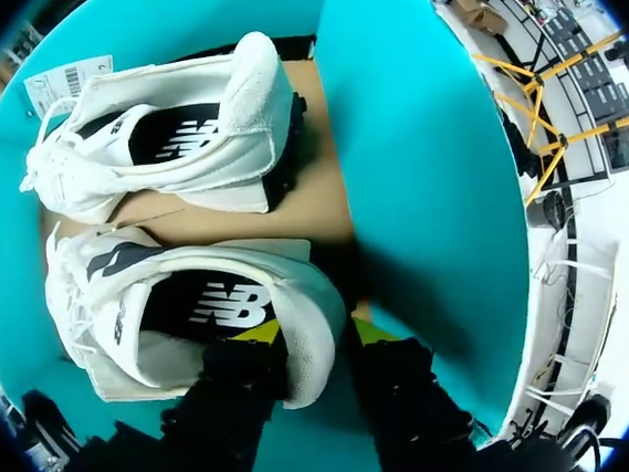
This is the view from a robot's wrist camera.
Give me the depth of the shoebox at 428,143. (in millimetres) 78 millimetres
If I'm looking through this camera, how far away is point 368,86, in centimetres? 10.9 centimetres
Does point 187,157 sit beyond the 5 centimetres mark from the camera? Yes
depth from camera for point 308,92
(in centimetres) 18.7 centimetres
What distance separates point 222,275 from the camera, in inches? 5.4 inches
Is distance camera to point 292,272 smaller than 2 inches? No
